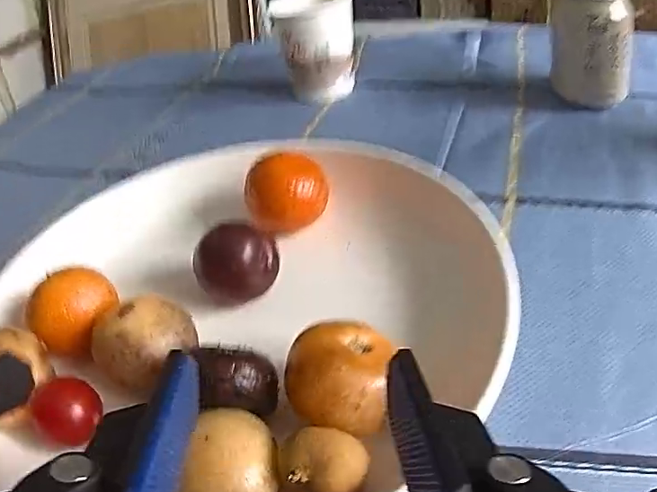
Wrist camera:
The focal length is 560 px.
If the aim is to nudge the tan round fruit at pixel 337,364 so it ends up nearer the dark fruit at pixel 237,259, should the gripper contact the tan round fruit at pixel 337,364 on its right or left side from the camera's perspective?
(1) left (2) right
(2) right
If a gripper meant to grasp the leftmost of the dark fruit at pixel 237,259 or the tan round fruit at pixel 337,364 in the image slipped onto the other one, which did it end up grasping?
(1) the tan round fruit (2) the dark fruit
(1) the tan round fruit
To drag a selection box from the center of the red tomato at pixel 67,408 to the center of the dark fruit at pixel 237,259 in top-origin pixel coordinates, would the y displacement be negative or positive?
(1) negative (2) positive
(1) negative
Poking the red tomato at pixel 67,408 so it moves toward the image's vertical centre line: right or left side?
(1) right (2) left
(2) left
